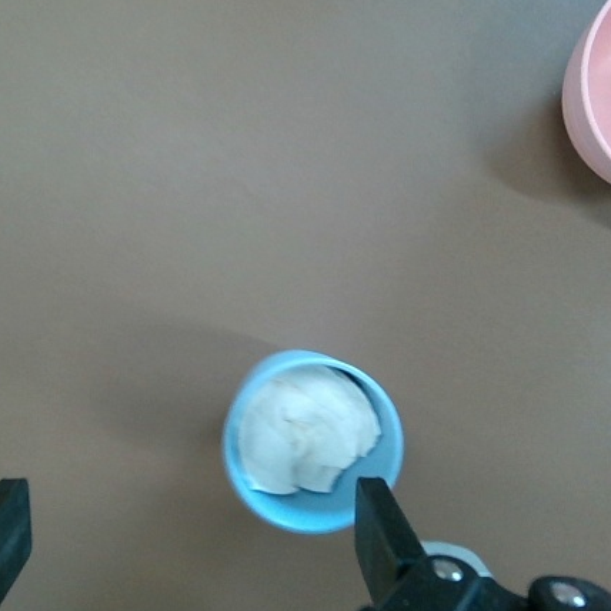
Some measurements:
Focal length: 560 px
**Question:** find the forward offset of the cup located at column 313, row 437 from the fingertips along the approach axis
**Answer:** ~11.4 cm

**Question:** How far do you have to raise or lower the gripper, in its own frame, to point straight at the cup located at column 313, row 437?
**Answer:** down by 2.7 cm

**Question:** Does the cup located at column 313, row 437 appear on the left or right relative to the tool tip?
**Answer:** right

